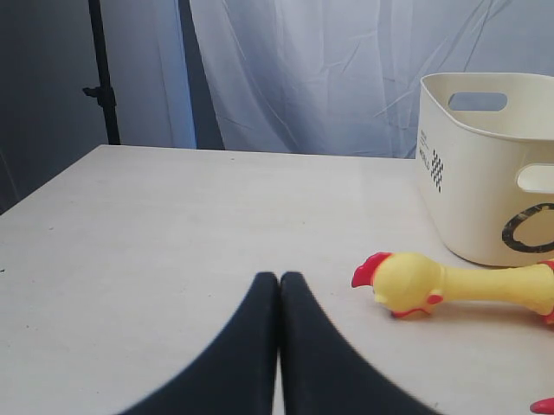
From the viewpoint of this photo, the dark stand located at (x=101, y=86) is 805 mm away.
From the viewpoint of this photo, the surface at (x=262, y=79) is 896 mm away.
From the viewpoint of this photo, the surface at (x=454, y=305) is 391 mm away.
